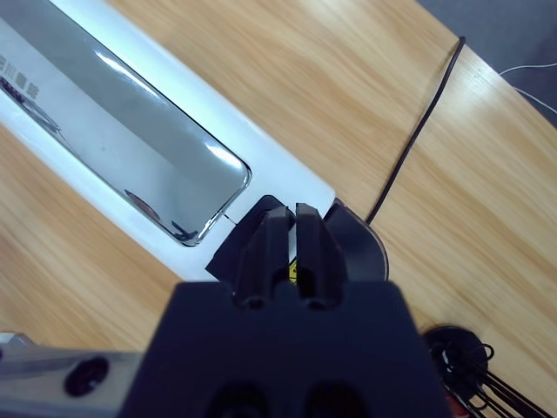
The camera sees point column 470, row 313 at a depth of 347 millimetres.
From where the picture was taken, the long silver lid panel at column 114, row 131 is about 123 millimetres away.
Point column 166, row 296 appears at a camera distance of 338 millimetres.
The z-distance from the camera to point column 144, row 220 is 126 millimetres.
Of point column 142, row 117 and point column 13, row 272, the lower depth value goes to point column 142, row 117.
Measured from the camera, point column 416, row 50 is 343 millimetres away.
Straight-line distance, the long silver lid panel at column 114, row 131 to point column 144, row 220: 45 millimetres.
From the viewpoint of this photo, point column 427, row 333 is 342 millimetres away.
